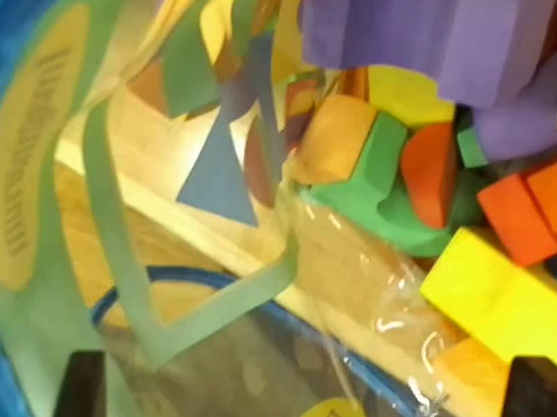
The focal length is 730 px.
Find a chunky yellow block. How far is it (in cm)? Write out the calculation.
Position in the image: (526, 314)
Opposite edges: (502, 359), (548, 275)
Size in the image = √((548 - 502)² + (359 - 275)²) = 96 px
True size ≈ 4.0 cm
Depth = focal length · true size / size in the image = 730 · 4.0 / 96 = 30.4 cm
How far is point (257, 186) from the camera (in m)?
0.284
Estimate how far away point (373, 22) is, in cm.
26.8
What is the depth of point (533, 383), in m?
0.146
